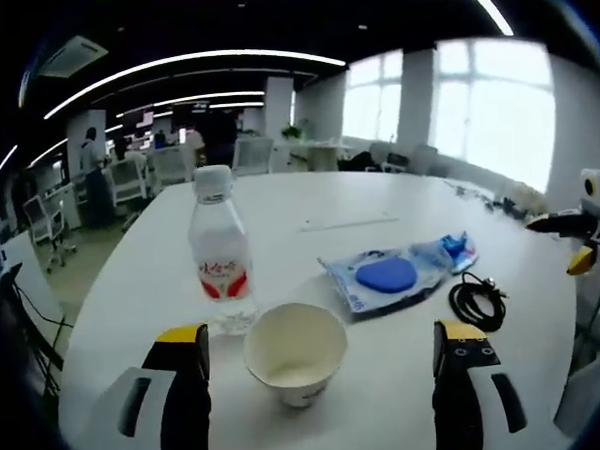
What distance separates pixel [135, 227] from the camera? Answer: roughly 45.4 cm
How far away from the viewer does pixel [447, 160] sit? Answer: roughly 214.6 cm
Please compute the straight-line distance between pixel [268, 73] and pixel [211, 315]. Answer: roughly 602.1 cm
